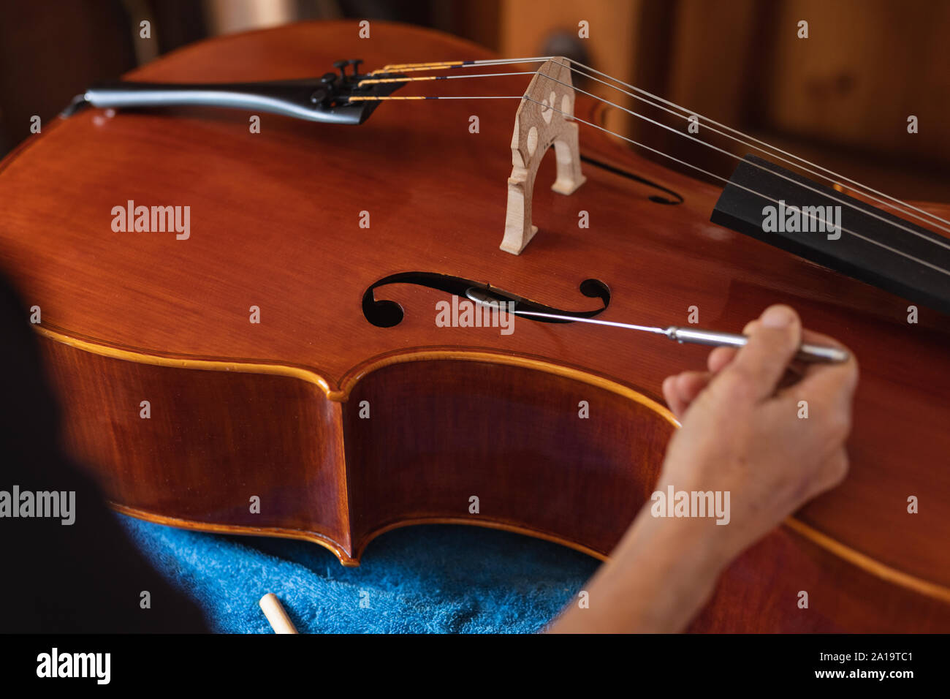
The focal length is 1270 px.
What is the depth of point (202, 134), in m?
0.795
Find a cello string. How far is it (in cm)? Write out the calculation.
Pixel: (438, 78)
Opposite edges: (356, 84), (537, 72)
Span in the image = sqrt((537 - 356)^2 + (84 - 72)^2) = 181 px
True span ≈ 11.3 cm
Depth = focal length * true span / span in the image = 1270 * 11.3 / 181 = 79.3 cm
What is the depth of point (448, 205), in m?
0.720
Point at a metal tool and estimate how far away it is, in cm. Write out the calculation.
Pixel: (703, 335)
Opposite edges: (515, 313), (845, 356)
Span in the image = sqrt((845 - 515)^2 + (356 - 313)^2) = 333 px
True span ≈ 14.2 cm
Depth = focal length * true span / span in the image = 1270 * 14.2 / 333 = 54.2 cm
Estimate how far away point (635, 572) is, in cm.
47.2
